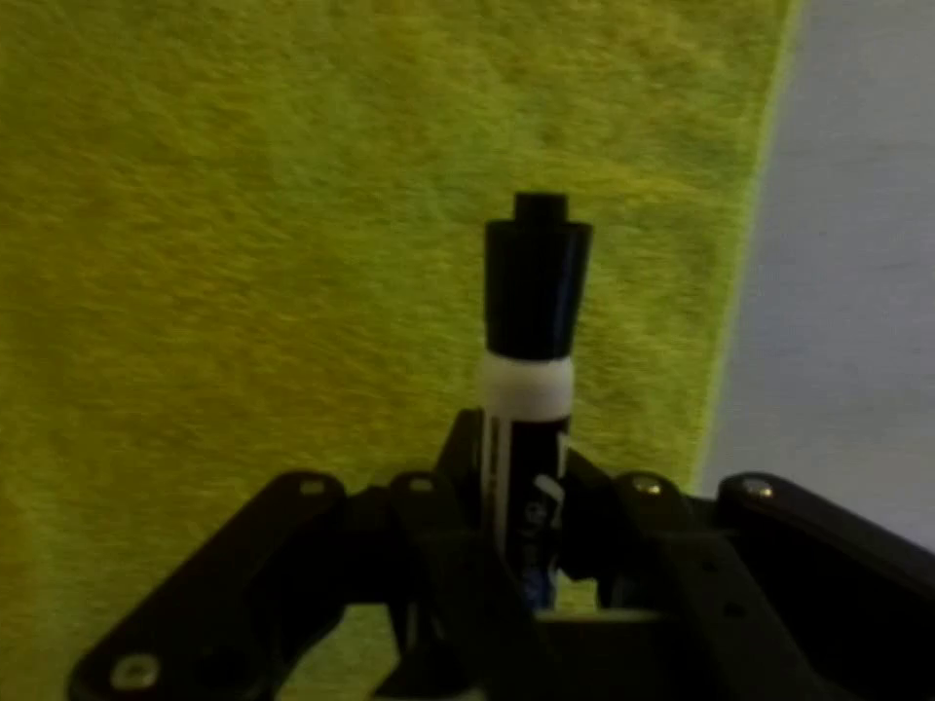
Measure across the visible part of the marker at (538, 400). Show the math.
Physical span ≈ 1.5 cm
Endpoints: (482, 395), (571, 404)
Span in the image = √((571 - 482)² + (404 - 395)²) = 89 px
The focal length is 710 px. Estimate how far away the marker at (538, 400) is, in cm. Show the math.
Depth = focal length · physical span / span in the image = 710 · 1.5 / 89 = 12.0 cm
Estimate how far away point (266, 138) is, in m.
0.168
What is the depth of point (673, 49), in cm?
16.3
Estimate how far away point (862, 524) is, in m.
0.113
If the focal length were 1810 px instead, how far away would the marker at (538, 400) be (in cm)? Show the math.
Depth = focal length · physical span / span in the image = 1810 · 1.5 / 89 = 30.5 cm
